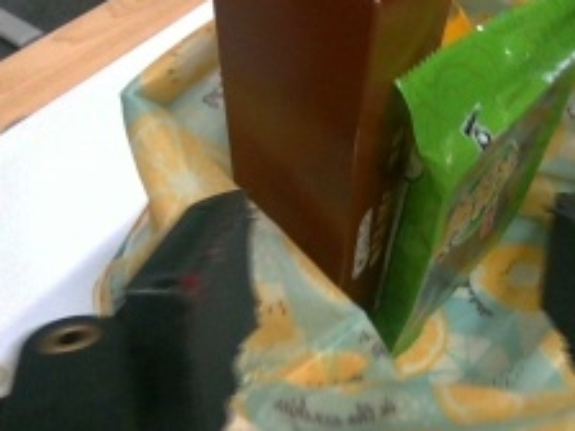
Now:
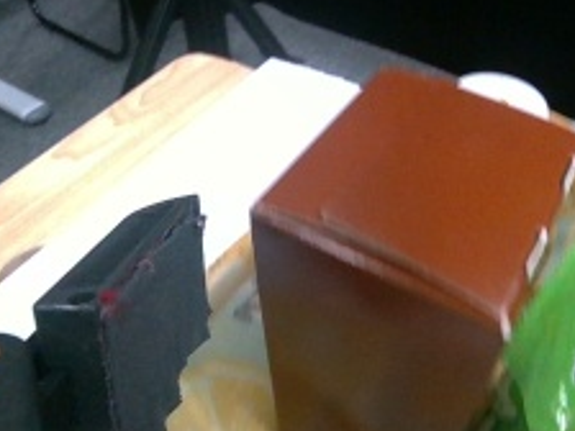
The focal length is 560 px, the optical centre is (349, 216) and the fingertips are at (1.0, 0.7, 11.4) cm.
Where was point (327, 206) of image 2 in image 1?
out of view
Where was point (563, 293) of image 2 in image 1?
[456, 60]
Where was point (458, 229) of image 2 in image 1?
out of view
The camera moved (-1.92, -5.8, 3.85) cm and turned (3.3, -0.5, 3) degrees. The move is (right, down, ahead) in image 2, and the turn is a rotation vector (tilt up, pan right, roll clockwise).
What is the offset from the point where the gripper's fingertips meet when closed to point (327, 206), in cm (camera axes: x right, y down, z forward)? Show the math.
Same point in image 1: out of view, so can't triangulate
Estimated depth: about 9.7 cm
Right of the camera = (x - centre x) * depth / focal length = (327 - 349) * 9.7 / 560 = -0.4 cm
Down from the camera = (y - centre y) * depth / focal length = (206 - 216) * 9.7 / 560 = -0.2 cm
From the fingertips = (right, down, depth) - fingertips = (-0.4, -0.2, 9.7) - (1.0, 0.7, 11.4) = (-1.4, -0.9, -1.7) cm
Between the fingers? maybe
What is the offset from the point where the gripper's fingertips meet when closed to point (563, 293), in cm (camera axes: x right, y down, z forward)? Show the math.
Same point in image 1: (456, 60)
Lens distortion: small
Without the rotation = (456, 60) rotated by (-3.3, 0.5, -3) degrees = (452, 89)
Disparity in y = 89 - 293 = -204 px
Pixels from centre = 89 - 216 = -127 px
Depth = (focal length * move down - pixels from centre * move ahead) / disparity = (560 * (-5.8) - (-127) * 3.85) / (-204) = (-3248 - (-488.95)) / (-204) = -2759.05 / (-204) = 13.5 cm
Right of the camera = (x - centre x) * depth / focal length = (563 - 349) * 13.5 / 560 = 5.2 cm
Down from the camera = (y - centre y) * depth / focal length = (293 - 216) * 13.5 / 560 = 1.9 cm
From the fingertips = (right, down, depth) - fingertips = (5.2, 1.9, 13.5) - (1.0, 0.7, 11.4) = (4.2, 1.2, 2.1) cm
Between the fingers? no
